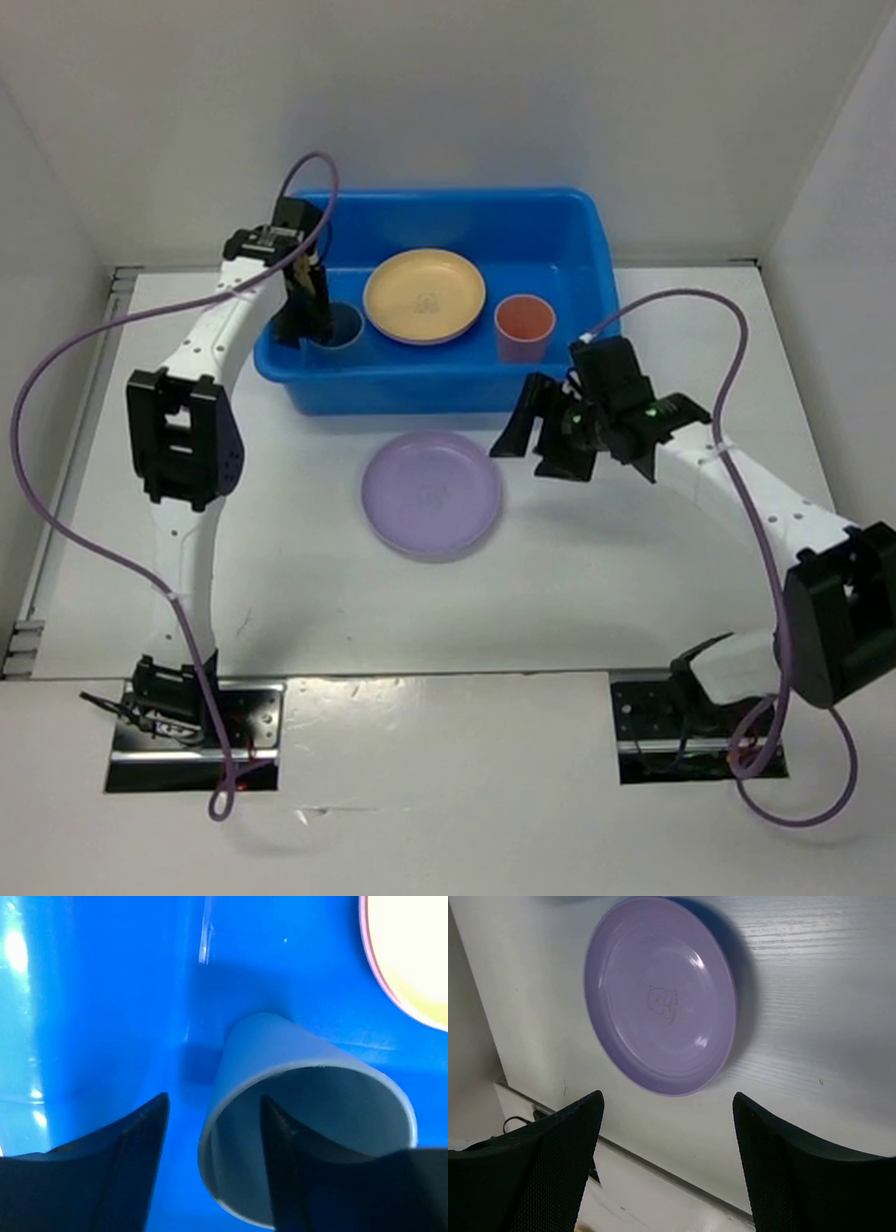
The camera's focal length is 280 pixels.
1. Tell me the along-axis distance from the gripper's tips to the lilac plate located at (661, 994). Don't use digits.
Sixteen centimetres
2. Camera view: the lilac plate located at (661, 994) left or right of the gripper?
Left
